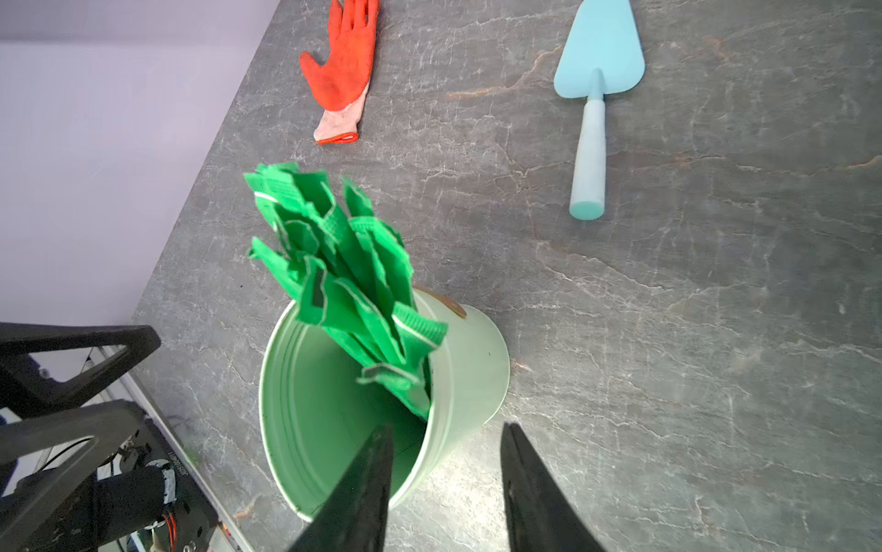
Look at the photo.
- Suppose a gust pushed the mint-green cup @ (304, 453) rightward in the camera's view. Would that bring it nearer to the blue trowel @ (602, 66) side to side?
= yes
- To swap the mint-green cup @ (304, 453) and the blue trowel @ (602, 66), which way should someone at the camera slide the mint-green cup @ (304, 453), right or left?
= right
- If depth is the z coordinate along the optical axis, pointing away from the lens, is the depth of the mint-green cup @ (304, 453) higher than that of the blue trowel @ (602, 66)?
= no
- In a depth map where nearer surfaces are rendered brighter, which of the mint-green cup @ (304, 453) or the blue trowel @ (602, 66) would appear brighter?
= the mint-green cup
